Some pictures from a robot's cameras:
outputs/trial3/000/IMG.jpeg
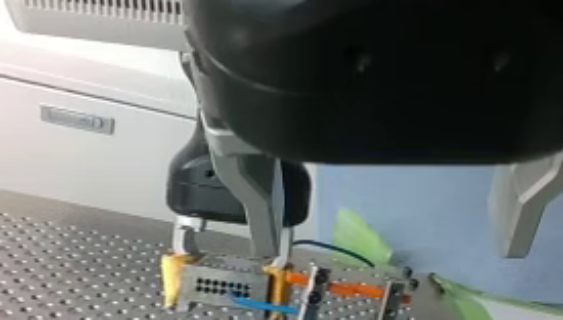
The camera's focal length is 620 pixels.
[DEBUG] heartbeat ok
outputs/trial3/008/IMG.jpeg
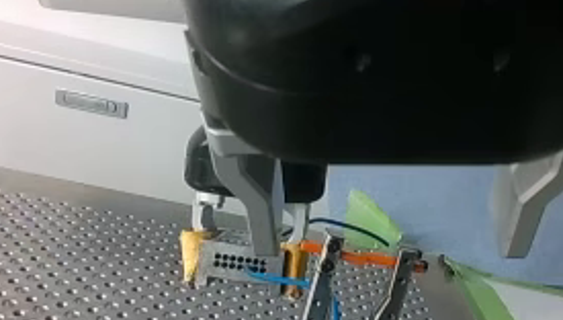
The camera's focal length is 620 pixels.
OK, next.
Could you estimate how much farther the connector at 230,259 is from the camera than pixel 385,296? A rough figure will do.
approx. 0.12 meters
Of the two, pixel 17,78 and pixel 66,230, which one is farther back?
pixel 17,78
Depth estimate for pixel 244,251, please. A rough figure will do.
approx. 0.32 meters
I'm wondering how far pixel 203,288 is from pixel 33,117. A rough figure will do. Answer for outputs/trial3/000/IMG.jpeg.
approx. 0.89 meters
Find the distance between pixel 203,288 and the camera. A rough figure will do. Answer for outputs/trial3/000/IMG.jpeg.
approx. 0.32 meters
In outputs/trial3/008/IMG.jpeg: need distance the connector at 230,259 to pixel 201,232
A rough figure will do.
approx. 0.02 meters
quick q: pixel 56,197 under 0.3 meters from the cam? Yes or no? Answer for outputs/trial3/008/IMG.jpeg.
no
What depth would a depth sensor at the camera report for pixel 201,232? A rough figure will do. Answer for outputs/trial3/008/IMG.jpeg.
approx. 0.33 meters
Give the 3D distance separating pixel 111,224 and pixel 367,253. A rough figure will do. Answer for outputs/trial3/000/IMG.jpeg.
approx. 0.28 meters
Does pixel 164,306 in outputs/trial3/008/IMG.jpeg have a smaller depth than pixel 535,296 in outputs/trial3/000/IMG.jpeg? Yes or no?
yes
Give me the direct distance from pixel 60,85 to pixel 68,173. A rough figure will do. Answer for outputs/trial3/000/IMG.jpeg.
approx. 0.15 meters
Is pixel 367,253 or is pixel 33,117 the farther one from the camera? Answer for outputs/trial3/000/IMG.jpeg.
pixel 33,117
